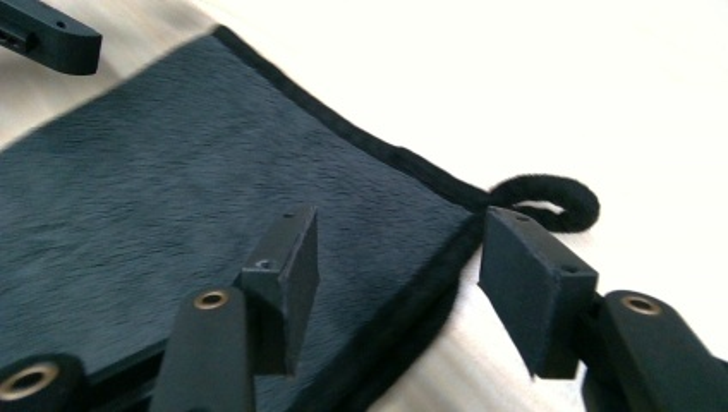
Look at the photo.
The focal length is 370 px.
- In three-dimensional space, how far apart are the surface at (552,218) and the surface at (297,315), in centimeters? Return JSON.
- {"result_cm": 9.8}
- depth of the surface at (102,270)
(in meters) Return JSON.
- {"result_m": 0.138}
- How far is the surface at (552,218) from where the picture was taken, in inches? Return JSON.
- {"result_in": 5.1}
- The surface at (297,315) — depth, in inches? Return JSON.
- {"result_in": 3.1}
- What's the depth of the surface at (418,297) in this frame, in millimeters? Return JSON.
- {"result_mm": 126}
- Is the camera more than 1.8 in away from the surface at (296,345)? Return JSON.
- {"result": true}
